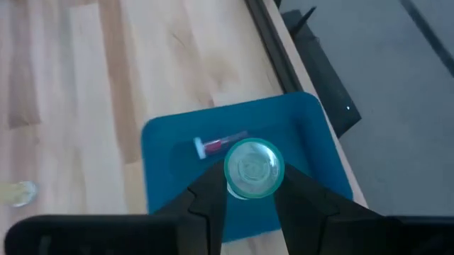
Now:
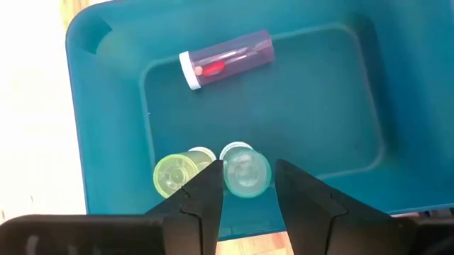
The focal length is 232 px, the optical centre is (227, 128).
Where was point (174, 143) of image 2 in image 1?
hidden
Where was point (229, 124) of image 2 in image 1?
hidden
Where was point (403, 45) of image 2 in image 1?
[315, 136]
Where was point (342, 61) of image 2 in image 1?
[288, 142]
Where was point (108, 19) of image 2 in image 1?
[162, 122]
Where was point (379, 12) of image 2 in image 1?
[302, 118]
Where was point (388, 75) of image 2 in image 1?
[311, 151]
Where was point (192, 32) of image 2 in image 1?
[202, 126]
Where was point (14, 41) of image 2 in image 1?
[78, 125]
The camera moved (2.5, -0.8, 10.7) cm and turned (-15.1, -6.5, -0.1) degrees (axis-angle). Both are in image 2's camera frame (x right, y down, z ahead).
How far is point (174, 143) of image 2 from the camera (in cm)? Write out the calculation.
In image 1: hidden, so can't triangulate
Estimated depth ≈ 17.6 cm
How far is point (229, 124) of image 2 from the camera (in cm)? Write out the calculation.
In image 1: hidden, so can't triangulate
Estimated depth ≈ 17.3 cm
